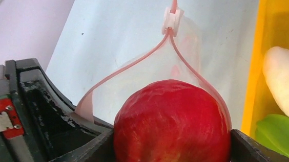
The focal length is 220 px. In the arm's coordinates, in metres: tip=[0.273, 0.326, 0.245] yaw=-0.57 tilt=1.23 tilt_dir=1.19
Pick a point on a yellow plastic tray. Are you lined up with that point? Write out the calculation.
Yellow plastic tray: at (283, 16)
Where the gripper would land if lowered vertically: (173, 135)
Error right in the image ≈ 0.090 m
Error up in the image ≈ 0.223 m
Image right, in the arm's axes = (cos(yaw), sin(yaw)) = (cos(-0.57), sin(-0.57)) = (0.842, -0.540)
Image up, in the arm's axes = (-sin(yaw), cos(yaw)) = (0.540, 0.842)
Move = error right · image right + error up · image up = 0.090 · (0.842, -0.540) + 0.223 · (0.540, 0.842) = (0.196, 0.139) m
Target = tip + move = (0.273, 0.326) + (0.196, 0.139) = (0.469, 0.465) m
Length of the move = √(0.196² + 0.139²) = 0.240 m
Lined up (within 0.02 m)? 0.240 ≥ 0.02, so no
